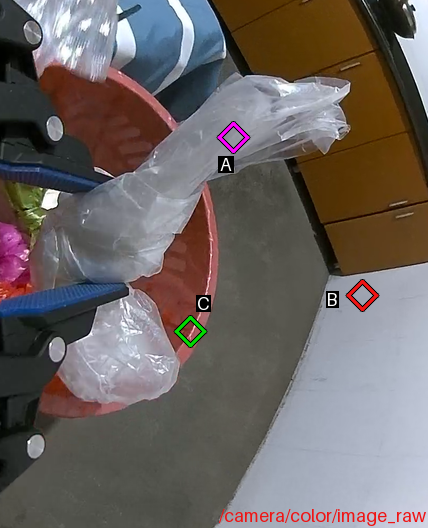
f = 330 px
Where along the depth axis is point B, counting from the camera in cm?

That's 169.8 cm.

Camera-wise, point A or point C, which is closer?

It looks like point A is nearer.

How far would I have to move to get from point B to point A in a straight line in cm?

They're about 183.3 cm apart.

